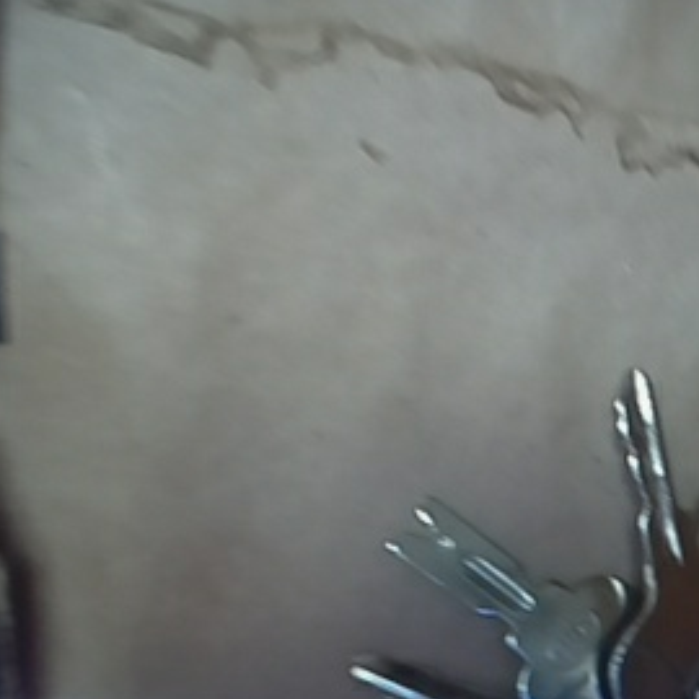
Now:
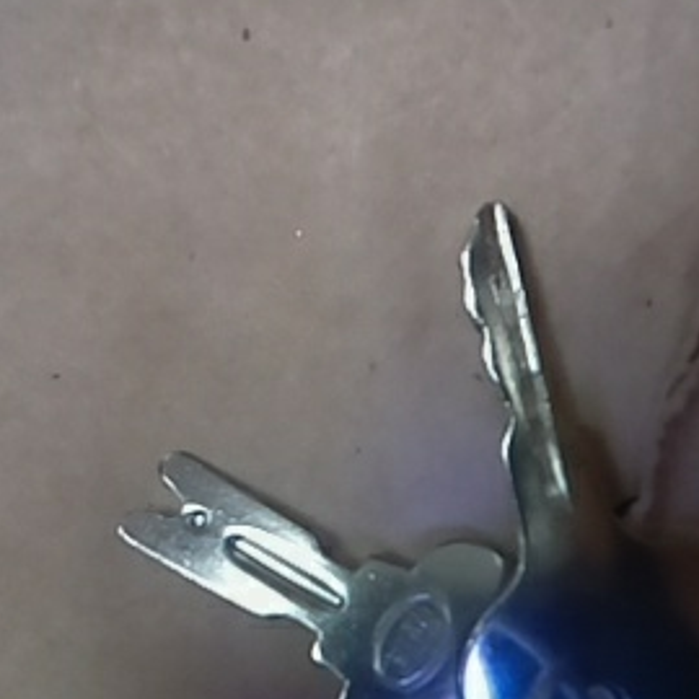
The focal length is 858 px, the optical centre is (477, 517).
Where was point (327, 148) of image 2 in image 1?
[524, 309]
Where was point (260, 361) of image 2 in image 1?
[461, 437]
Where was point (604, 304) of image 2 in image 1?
[682, 420]
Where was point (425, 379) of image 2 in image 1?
[566, 458]
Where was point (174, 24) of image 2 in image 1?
[439, 222]
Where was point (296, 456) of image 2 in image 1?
[475, 501]
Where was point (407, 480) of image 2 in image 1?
[545, 522]
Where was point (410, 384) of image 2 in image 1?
[555, 460]
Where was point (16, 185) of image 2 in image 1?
[320, 308]
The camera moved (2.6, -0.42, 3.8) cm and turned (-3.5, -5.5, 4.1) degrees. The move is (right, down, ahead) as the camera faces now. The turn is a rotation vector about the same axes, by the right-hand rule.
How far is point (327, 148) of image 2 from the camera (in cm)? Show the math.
In image 1: (524, 309)
Lens distortion: small
Without the rotation = (524, 309) rotated by (3.5, 5.5, -4.1) degrees = (591, 244)
Shift in x = 591 - 327 = 264 px
Pixels from centre = 591 - 477 = 114 px
Depth = (focal length × move right - pixels from centre × move ahead) / shift = (858 × 2.6 - 114 × 3.8) / 264 = (2230.8 - 433.2) / 264 = 1797.6 / 264 = 6.8 cm
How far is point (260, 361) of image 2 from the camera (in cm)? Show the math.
In image 1: (461, 437)
Lens distortion: small
Without the rotation = (461, 437) rotated by (3.5, 5.5, -4.1) degrees = (536, 382)
Shift in x = 536 - 260 = 276 px
Pixels from centre = 536 - 477 = 59 px
Depth = (focal length × move right - pixels from centre × move ahead) / shift = (858 × 2.6 - 59 × 3.8) / 276 = (2230.8 - 224.2) / 276 = 2006.6 / 276 = 7.3 cm
